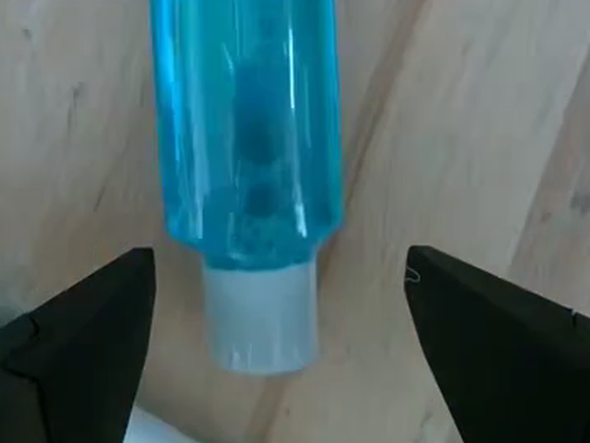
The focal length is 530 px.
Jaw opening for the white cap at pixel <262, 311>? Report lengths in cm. That'd be about 2.1cm.
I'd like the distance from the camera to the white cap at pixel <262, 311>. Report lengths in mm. 98mm.
